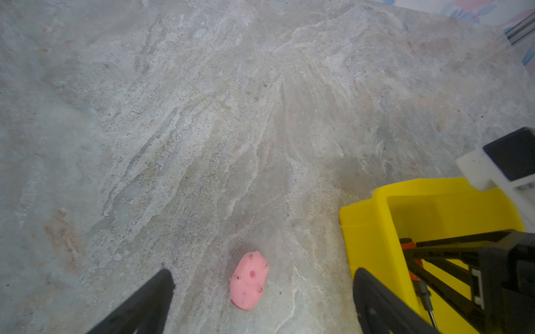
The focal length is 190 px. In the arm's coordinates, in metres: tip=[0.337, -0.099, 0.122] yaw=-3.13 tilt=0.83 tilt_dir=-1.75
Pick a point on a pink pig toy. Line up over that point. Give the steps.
Pink pig toy: pixel (248, 280)
Going straight down, the gripper lands at: (243, 263)
Offset right in the picture ≈ 0.004 m
Offset up in the picture ≈ -0.012 m
Picture right, in the arm's axes = (cos(yaw), sin(yaw)) = (cos(-3.13), sin(-3.13)) = (-1.000, -0.012)
Picture up, in the arm's axes = (-sin(yaw), cos(yaw)) = (0.012, -1.000)
Move = offset right · picture right + offset up · picture up = 0.004 · (-1.000, -0.012) + (-0.012) · (0.012, -1.000) = (-0.004, 0.012) m
Target = tip + move = (0.337, -0.099) + (-0.004, 0.012) = (0.333, -0.087) m
Length of the move = √((-0.004)² + 0.012²) = 0.013 m
Already lined up (within 0.02 m)? 0.013 < 0.02, so yes
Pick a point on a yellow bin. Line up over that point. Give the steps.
Yellow bin: pixel (424, 209)
Going straight down, the gripper lands at: (243, 263)
Offset right in the picture ≈ 0.252 m
Offset up in the picture ≈ 0.057 m
Picture right, in the arm's axes = (cos(yaw), sin(yaw)) = (cos(-3.13), sin(-3.13)) = (-1.000, -0.012)
Picture up, in the arm's axes = (-sin(yaw), cos(yaw)) = (0.012, -1.000)
Move = offset right · picture right + offset up · picture up = 0.252 · (-1.000, -0.012) + 0.057 · (0.012, -1.000) = (-0.251, -0.060) m
Target = tip + move = (0.337, -0.099) + (-0.251, -0.060) = (0.086, -0.159) m
Length of the move = √((-0.251)² + (-0.060)²) = 0.258 m
Already lined up (within 0.02 m)? 0.258 ≥ 0.02, so no
